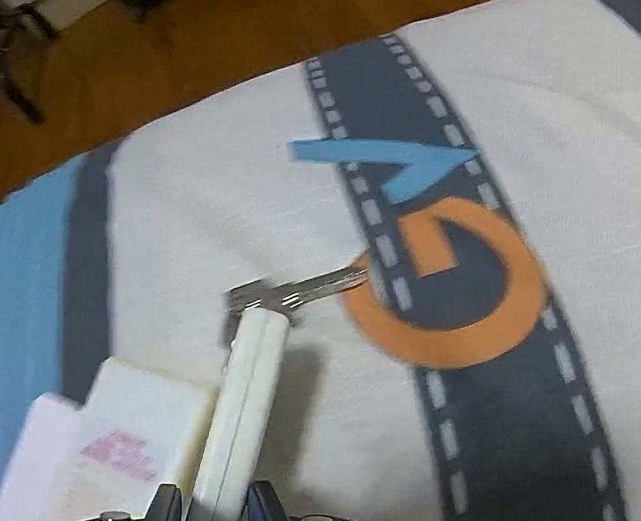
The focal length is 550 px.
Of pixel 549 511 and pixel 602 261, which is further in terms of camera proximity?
pixel 602 261

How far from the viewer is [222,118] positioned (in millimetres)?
311

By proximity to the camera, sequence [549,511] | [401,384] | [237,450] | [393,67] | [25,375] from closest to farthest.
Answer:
[237,450] → [549,511] → [401,384] → [25,375] → [393,67]

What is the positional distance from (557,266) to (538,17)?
6.70 inches

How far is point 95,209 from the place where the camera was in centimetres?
30.1

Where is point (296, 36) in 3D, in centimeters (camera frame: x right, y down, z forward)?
(-3.1, -45.7, 107.4)

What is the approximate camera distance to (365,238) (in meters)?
0.23

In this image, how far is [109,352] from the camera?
24.2 centimetres

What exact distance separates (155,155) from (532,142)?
20.2 cm

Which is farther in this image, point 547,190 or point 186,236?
point 186,236

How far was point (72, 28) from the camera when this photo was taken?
139.9cm

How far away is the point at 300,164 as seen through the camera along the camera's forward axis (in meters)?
0.27

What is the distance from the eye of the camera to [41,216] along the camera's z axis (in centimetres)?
31.7

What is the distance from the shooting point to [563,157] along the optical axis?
22.4cm

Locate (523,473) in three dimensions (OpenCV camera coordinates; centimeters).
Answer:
(6.9, 6.5, 16.5)

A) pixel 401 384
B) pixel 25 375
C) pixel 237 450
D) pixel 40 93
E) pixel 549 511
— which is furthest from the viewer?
pixel 40 93

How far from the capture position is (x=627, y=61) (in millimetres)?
244

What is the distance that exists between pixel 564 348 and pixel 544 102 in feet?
0.40

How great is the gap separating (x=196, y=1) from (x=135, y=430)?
129.8 centimetres

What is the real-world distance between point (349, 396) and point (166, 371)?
0.08m

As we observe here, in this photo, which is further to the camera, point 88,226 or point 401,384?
point 88,226

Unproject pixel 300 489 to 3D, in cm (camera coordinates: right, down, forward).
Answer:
(-0.5, 8.0, 18.6)

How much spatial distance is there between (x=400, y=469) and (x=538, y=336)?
68mm
